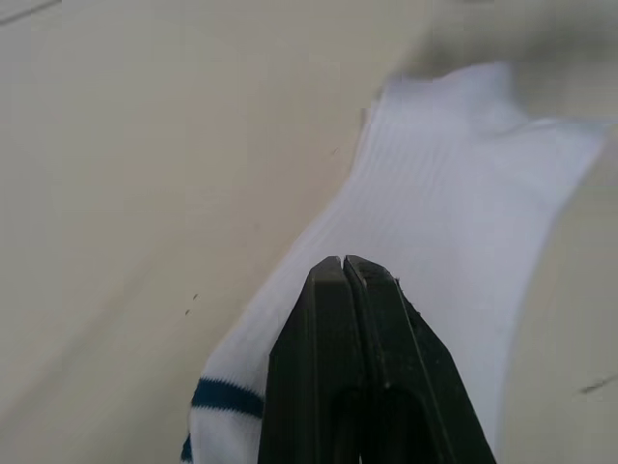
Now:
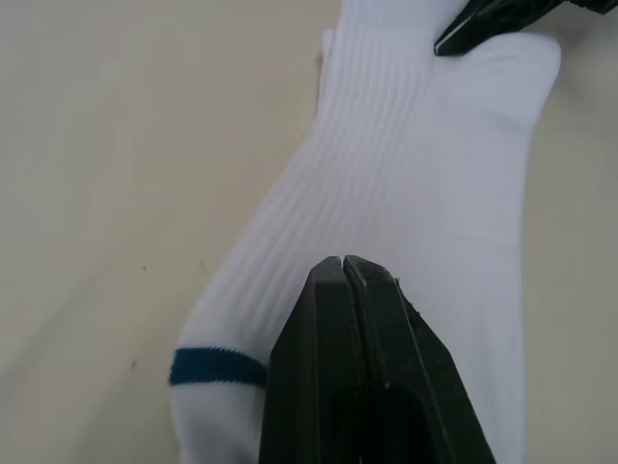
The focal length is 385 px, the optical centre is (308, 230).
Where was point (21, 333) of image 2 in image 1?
[81, 281]
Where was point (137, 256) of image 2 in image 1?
[180, 230]
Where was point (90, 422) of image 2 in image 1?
[131, 358]
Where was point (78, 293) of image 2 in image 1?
[129, 254]
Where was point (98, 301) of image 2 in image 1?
[145, 262]
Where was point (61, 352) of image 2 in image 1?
[111, 300]
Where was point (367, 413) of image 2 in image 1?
on the gripper
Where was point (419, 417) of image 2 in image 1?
on the gripper
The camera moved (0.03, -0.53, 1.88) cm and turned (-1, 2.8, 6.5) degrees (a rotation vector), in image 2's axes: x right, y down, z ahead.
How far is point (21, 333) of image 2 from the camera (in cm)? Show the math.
Same point in image 1: (81, 281)
Lens distortion: small
With the camera's turn undone = (81, 281) rotated by (1, -2.8, -6.5) degrees = (63, 303)
Parallax in x = 63 - 21 = 42 px
Pixels from centre = 63 - 308 = -245 px
Depth = (focal length · move right - pixels from centre · move ahead) / parallax = (385 · 0.03 - (-245) · 1.88) / 42 = (11.55 - (-460.6)) / 42 = 472.15 / 42 = 11.2 cm
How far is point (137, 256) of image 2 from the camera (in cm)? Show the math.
Same point in image 1: (180, 230)
Lens distortion: small
With the camera's turn undone = (180, 230) rotated by (1, -2.8, -6.5) degrees = (159, 239)
Parallax in x = 159 - 137 = 22 px
Pixels from centre = 159 - 308 = -149 px
Depth = (focal length · move right - pixels from centre · move ahead) / parallax = (385 · 0.03 - (-149) · 1.88) / 22 = (11.55 - (-280.12)) / 22 = 291.67 / 22 = 13.3 cm
